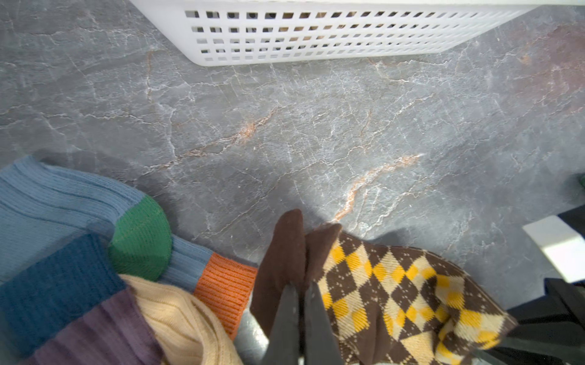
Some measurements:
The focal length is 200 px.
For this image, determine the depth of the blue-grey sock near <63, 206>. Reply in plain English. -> I'd say 13.7cm.
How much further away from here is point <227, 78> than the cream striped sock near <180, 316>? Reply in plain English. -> Estimated 5.0cm.
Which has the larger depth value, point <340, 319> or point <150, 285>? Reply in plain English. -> Point <340, 319> lies farther out.
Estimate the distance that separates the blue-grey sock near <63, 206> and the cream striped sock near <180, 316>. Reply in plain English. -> 10.5cm or so.
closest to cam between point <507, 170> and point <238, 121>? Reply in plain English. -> Point <238, 121> is closer to the camera.
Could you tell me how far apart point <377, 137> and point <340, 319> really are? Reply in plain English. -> Approximately 16.3cm.
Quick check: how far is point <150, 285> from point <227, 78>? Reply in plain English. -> Estimated: 16.4cm.
